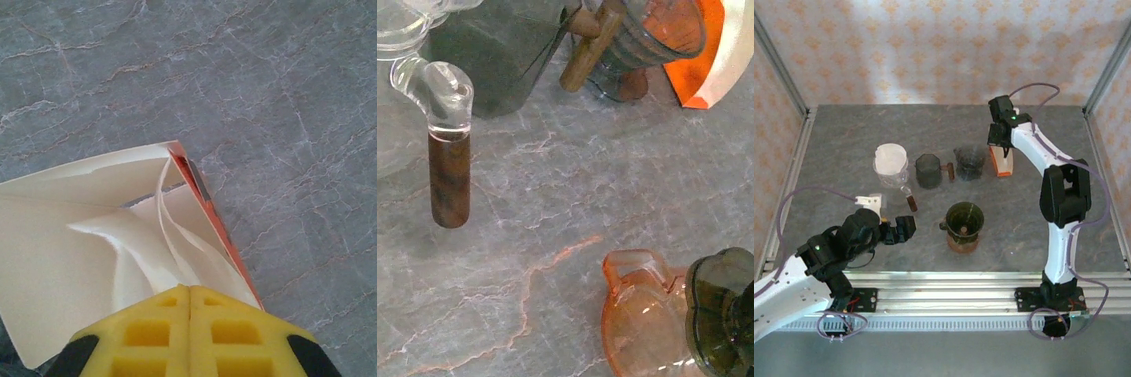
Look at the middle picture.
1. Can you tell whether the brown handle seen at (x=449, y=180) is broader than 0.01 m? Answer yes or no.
yes
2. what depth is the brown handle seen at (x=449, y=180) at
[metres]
0.204 m
